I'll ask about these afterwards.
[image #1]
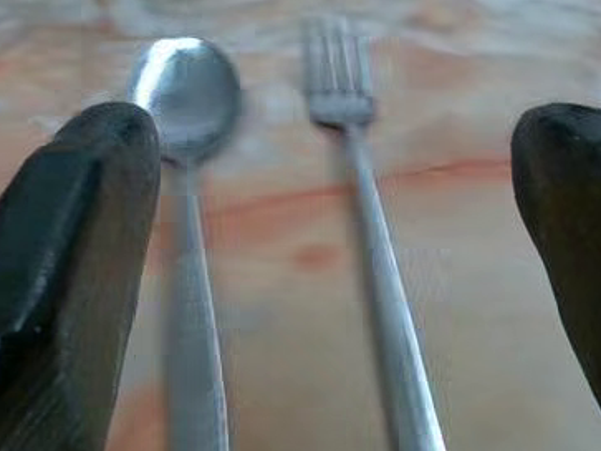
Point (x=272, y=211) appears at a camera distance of 197 millimetres.
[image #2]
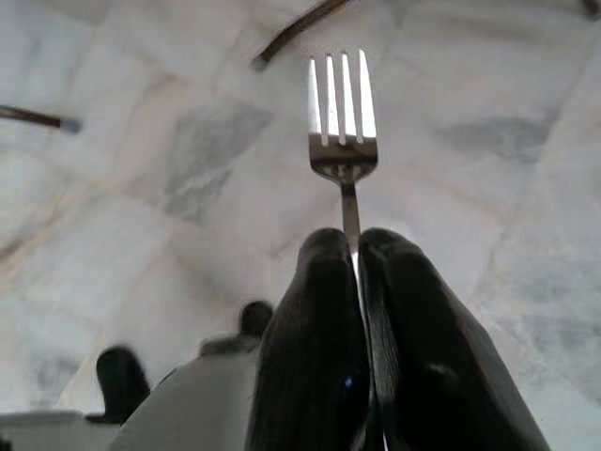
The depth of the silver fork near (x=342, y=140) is 123 millimetres.
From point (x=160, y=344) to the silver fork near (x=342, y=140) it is 603 millimetres.
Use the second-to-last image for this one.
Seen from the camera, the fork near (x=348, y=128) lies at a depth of 229 millimetres.
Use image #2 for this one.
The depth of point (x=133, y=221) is 664 millimetres.
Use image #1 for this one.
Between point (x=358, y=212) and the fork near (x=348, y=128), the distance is 44 millimetres.
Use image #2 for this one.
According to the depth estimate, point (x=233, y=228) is 649 millimetres from the camera.
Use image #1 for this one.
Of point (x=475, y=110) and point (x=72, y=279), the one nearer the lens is point (x=72, y=279).
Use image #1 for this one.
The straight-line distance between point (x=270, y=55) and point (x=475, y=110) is 86 millimetres.
